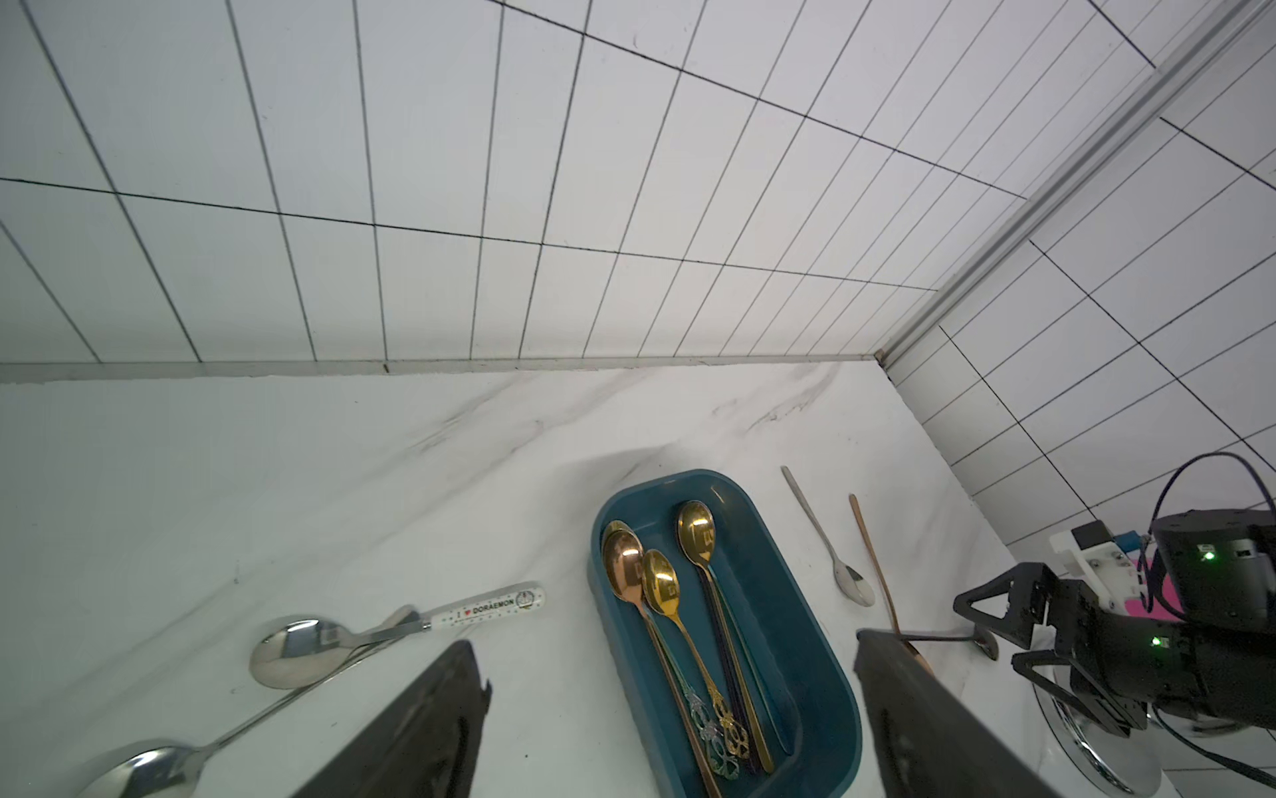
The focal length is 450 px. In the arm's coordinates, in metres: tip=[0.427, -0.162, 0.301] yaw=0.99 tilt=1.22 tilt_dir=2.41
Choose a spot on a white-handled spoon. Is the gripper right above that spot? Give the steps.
White-handled spoon: at (483, 606)
Where the gripper would land: (491, 768)
Error right in the image: about -0.029 m
Error up in the image: about 0.091 m
Image right, in the arm's axes = (cos(yaw), sin(yaw)) = (cos(0.99), sin(0.99)) = (0.549, 0.836)
Image up, in the arm's axes = (-sin(yaw), cos(yaw)) = (-0.836, 0.549)
Move = error right * image right + error up * image up = -0.029 * (0.549, 0.836) + 0.091 * (-0.836, 0.549) = (-0.092, 0.026) m
New position = tip + move = (0.427, -0.162) + (-0.092, 0.026) = (0.335, -0.136) m
Distance to move = sqrt((-0.092)^2 + 0.026^2) = 0.096 m
Lined up (within 0.02 m)? 0.096 >= 0.02, so no
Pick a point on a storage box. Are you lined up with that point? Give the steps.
Storage box: at (808, 626)
Where the gripper would land: (491, 768)
Error right in the image: about 0.224 m
Error up in the image: about 0.090 m
Image right, in the arm's axes = (cos(yaw), sin(yaw)) = (cos(0.99), sin(0.99)) = (0.549, 0.836)
Image up, in the arm's axes = (-sin(yaw), cos(yaw)) = (-0.836, 0.549)
Move = error right * image right + error up * image up = 0.224 * (0.549, 0.836) + 0.090 * (-0.836, 0.549) = (0.048, 0.237) m
New position = tip + move = (0.427, -0.162) + (0.048, 0.237) = (0.475, 0.075) m
Distance to move = sqrt(0.048^2 + 0.237^2) = 0.242 m
Lined up (within 0.02 m)? 0.242 >= 0.02, so no
